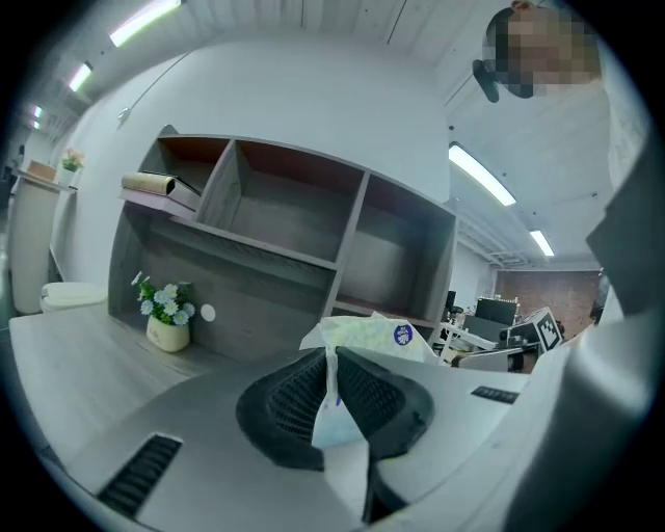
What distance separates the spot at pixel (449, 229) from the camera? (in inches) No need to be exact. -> The spot at pixel (449, 229) sits about 14 in away.
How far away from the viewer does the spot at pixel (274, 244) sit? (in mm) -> It's roughly 398 mm from the lens.
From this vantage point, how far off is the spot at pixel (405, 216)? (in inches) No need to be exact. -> 17 in or so.
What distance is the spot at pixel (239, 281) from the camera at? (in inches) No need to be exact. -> Roughly 15 in from the viewpoint.
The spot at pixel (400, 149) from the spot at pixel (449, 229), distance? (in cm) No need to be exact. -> Around 35 cm, point to point.
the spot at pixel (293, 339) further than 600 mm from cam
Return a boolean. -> False
